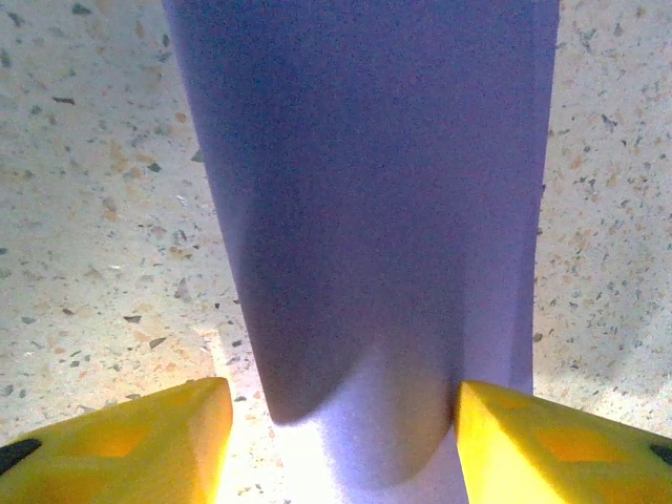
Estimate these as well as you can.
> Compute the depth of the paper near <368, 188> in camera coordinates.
8.4 centimetres.
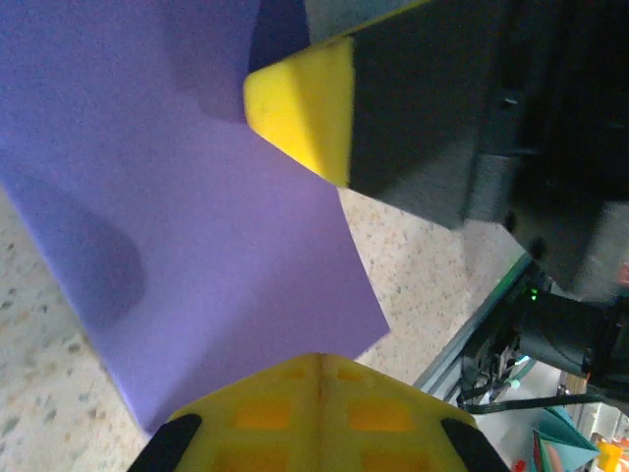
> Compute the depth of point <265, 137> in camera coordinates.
11.0 centimetres.
